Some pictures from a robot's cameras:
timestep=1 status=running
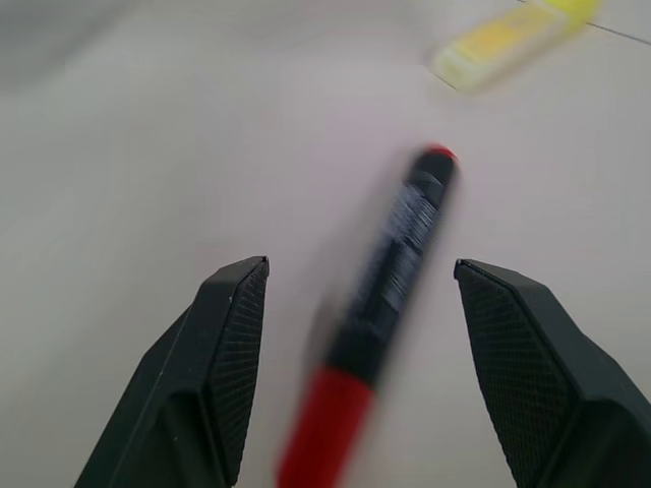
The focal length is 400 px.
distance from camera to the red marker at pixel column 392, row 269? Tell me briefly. Close to 5.1 inches.
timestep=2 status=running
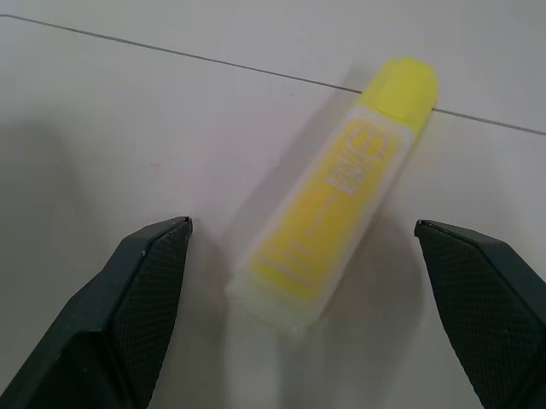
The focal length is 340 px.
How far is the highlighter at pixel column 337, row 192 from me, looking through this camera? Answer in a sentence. That's 3.7 inches.
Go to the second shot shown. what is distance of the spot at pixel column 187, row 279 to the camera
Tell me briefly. Roughly 3.8 inches from the viewpoint.
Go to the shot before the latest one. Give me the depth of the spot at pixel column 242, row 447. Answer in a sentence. I'd say 3.0 inches.
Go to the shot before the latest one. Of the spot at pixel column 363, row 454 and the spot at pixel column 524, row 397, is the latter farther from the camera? No.
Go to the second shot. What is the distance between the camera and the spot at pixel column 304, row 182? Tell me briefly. Approximately 3.8 inches.
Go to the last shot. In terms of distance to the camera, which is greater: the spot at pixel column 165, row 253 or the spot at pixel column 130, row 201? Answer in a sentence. That's the spot at pixel column 130, row 201.
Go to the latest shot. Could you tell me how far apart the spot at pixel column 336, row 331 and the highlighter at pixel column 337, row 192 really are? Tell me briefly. Looks like 1.5 inches.
